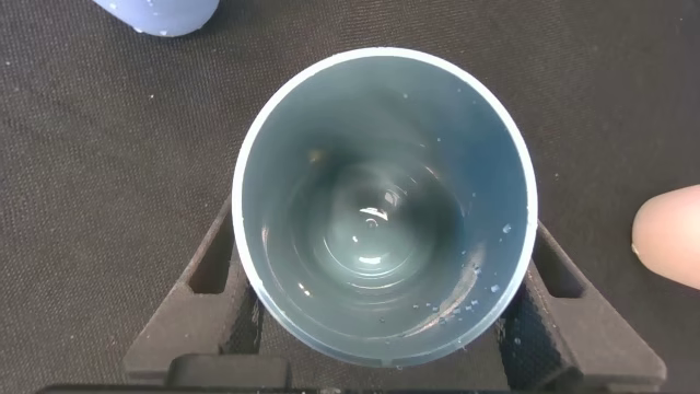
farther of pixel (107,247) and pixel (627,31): Pixel (627,31).
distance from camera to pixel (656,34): 9.4 in.
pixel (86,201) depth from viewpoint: 6.2 in.
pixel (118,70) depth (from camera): 6.4 in.
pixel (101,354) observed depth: 6.2 in.
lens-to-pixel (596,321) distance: 3.1 in.
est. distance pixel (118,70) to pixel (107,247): 3.2 in.
